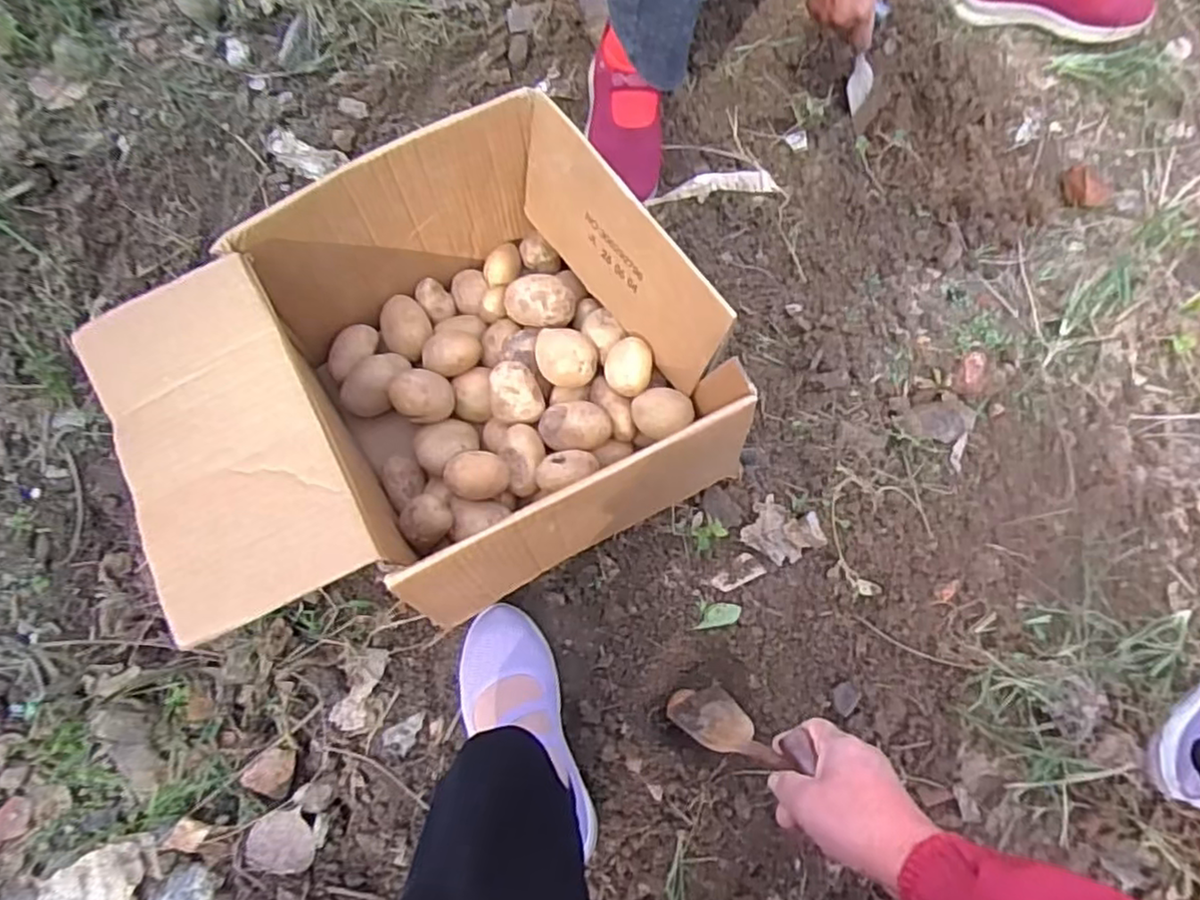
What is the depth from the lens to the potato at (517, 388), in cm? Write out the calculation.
Edge pixels: (516, 361), (516, 423)
Physical size parallel to the image plane ~ 6.6 cm
Apparent size = 423 - 361 = 62 px
Focal length ~ 680 px
Distance from the camera = focal length * physical size / apparent size = 680 * 6.6 / 62 = 72.4 cm
